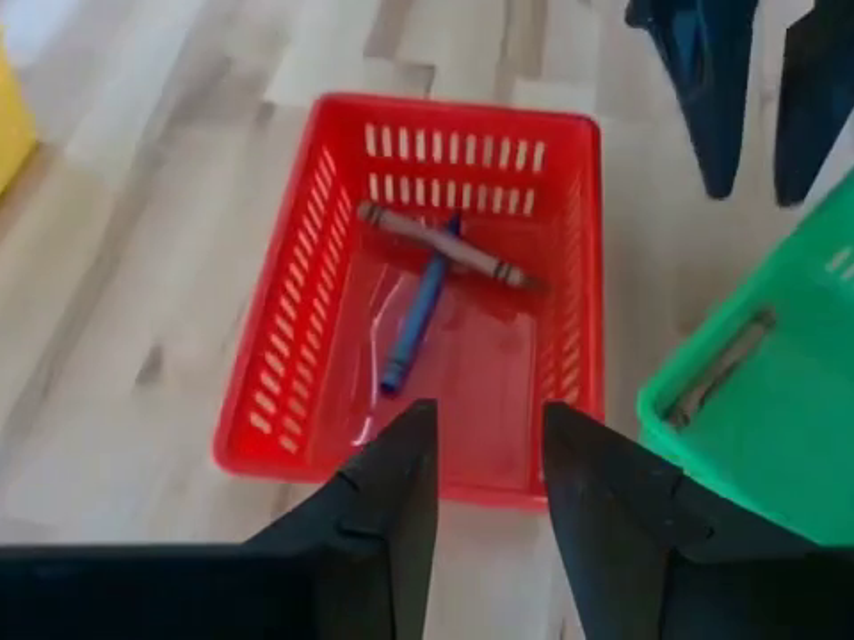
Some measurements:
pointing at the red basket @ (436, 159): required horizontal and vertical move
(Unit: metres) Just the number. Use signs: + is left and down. (0.012, -0.038)
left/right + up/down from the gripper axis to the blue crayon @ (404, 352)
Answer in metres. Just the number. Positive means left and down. (0.024, 0.033)
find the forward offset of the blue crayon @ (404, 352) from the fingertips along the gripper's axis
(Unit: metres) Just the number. 0.115
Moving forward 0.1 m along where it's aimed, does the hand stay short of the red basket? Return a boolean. True
